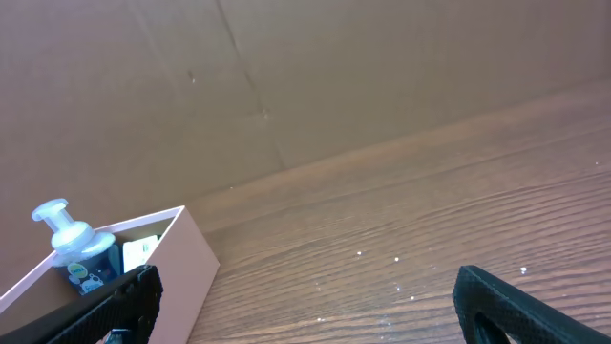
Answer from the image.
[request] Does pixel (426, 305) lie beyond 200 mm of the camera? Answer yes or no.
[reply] Yes.
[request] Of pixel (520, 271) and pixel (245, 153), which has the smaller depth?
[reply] Pixel (520, 271).
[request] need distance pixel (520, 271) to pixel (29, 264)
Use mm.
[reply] 888 mm.
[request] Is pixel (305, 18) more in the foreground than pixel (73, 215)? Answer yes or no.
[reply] Yes.
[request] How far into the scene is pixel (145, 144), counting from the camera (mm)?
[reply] 632 mm.
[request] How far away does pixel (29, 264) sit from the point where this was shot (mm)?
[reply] 666 mm.
